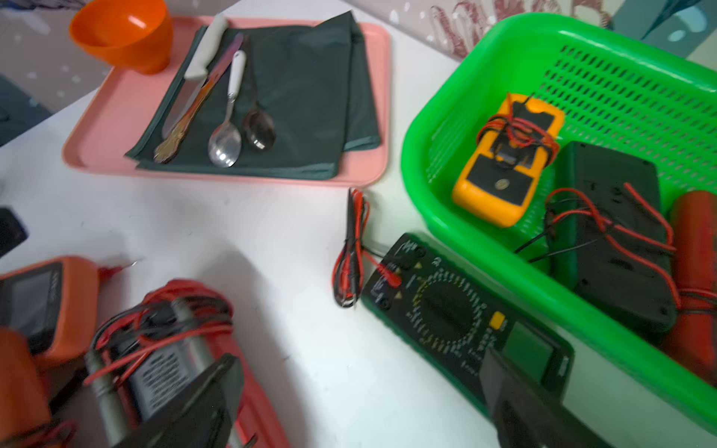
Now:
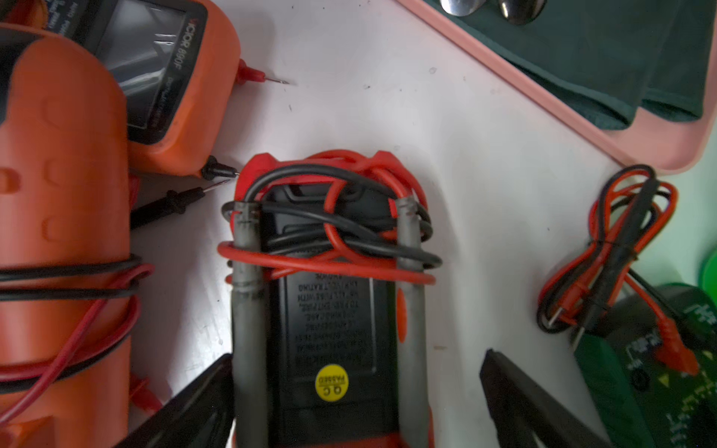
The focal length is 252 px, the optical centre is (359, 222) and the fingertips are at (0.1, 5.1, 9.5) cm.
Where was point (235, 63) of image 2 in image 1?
[94, 274]
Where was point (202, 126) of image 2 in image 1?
[79, 321]
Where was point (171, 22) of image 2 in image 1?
[44, 278]
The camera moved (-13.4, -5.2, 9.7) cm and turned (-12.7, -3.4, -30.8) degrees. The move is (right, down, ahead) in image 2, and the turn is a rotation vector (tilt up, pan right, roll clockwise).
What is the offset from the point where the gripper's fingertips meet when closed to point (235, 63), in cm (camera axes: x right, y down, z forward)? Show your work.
Match in image 1: (94, 274)
Lens distortion: small
With the camera's turn undone = (94, 274) rotated by (12.7, 3.4, 30.8) degrees = (138, 83)
Parallax in x = 138 - 235 = -97 px
Pixels from centre = 138 - 359 = -221 px
Depth = (focal length · move right - pixels from centre · move ahead) / parallax = (252 · (-13.4) - (-221) · 9.7) / (-97) = (-3376.8 - (-2143.7)) / (-97) = -1233.1 / (-97) = 12.7 cm
Right of the camera ≈ -6.3 cm
Down from the camera ≈ -7.4 cm
From the fingertips = (right, down, depth) - fingertips = (-6.3, -7.4, 12.7) - (0.1, 5.1, 9.5) = (-6.4, -12.5, 3.2) cm
If I closed now, would that point be between the fingertips? no
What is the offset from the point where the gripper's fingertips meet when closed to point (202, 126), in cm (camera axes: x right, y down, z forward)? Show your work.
Match in image 1: (79, 321)
Lens distortion: small
With the camera's turn undone = (79, 321) rotated by (12.7, 3.4, 30.8) degrees = (113, 118)
Parallax in x = 113 - 202 = -89 px
Pixels from centre = 113 - 359 = -246 px
Depth = (focal length · move right - pixels from centre · move ahead) / parallax = (252 · (-13.4) - (-246) · 9.7) / (-89) = (-3376.8 - (-2386.2)) / (-89) = -990.6 / (-89) = 11.1 cm
Right of the camera ≈ -7.0 cm
Down from the camera ≈ -3.9 cm
From the fingertips = (right, down, depth) - fingertips = (-7.0, -3.9, 11.1) - (0.1, 5.1, 9.5) = (-7.1, -9.0, 1.6) cm
If I closed now, would that point be between the fingertips? no
